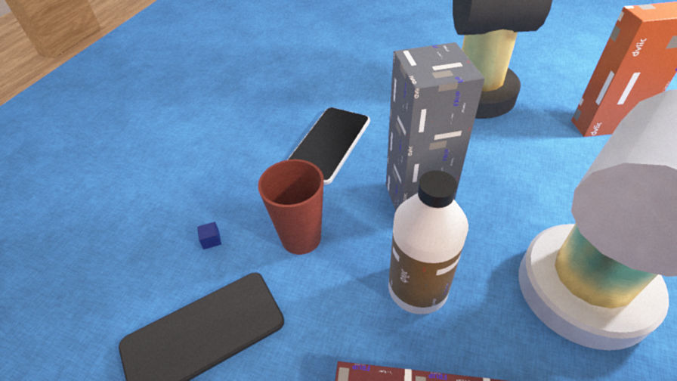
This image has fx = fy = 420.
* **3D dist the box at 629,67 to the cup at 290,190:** 45 centimetres.
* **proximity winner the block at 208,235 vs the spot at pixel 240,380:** The spot at pixel 240,380.
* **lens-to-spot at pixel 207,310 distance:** 44 centimetres.
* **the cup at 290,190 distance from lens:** 48 centimetres.
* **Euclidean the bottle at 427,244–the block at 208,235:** 27 centimetres.
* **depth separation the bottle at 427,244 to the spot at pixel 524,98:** 33 centimetres.
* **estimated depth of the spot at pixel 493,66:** 60 centimetres.
